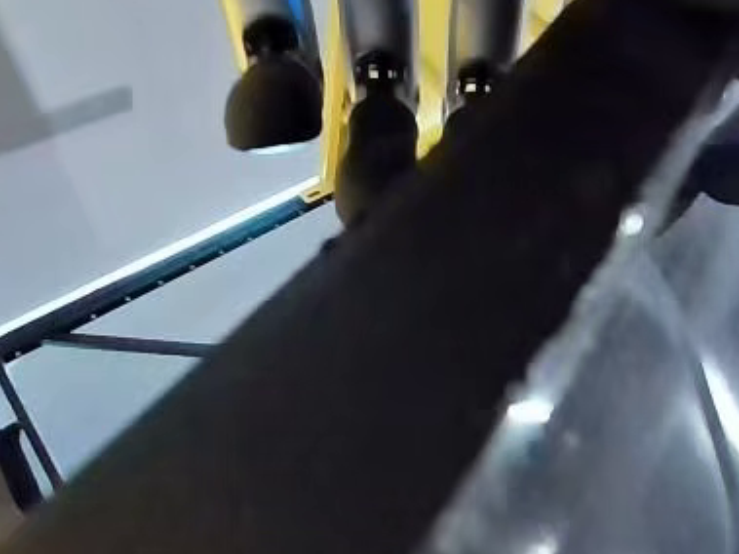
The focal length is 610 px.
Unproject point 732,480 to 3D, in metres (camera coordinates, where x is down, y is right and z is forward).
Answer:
(0.056, 0.100, 0.169)

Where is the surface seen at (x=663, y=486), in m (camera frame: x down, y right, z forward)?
(0.053, 0.075, 0.157)

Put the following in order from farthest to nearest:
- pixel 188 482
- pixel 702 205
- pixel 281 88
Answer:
pixel 702 205 → pixel 281 88 → pixel 188 482

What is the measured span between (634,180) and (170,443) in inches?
1.85

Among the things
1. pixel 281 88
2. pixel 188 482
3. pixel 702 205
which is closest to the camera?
pixel 188 482

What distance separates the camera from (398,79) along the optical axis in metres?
0.137

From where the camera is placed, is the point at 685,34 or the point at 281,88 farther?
the point at 281,88

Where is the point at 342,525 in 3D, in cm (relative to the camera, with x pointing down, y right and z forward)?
(1.7, -0.2, 4.4)

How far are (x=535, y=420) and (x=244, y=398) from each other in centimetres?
2.5

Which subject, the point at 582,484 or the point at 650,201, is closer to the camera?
the point at 650,201

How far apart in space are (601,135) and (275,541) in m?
0.047

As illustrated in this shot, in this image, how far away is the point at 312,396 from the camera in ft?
0.161

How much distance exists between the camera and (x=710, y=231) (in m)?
0.157

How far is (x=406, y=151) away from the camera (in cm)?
12.7

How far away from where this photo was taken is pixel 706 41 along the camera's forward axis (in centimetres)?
6.5

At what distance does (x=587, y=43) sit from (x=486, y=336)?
3.7cm

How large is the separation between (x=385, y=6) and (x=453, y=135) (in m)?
0.077

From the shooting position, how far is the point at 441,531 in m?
0.044

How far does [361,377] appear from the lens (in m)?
0.050

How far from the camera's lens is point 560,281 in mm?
52

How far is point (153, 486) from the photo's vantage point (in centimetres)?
4.6

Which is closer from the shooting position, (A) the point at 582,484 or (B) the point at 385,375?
(B) the point at 385,375

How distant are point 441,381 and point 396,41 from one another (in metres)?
0.103
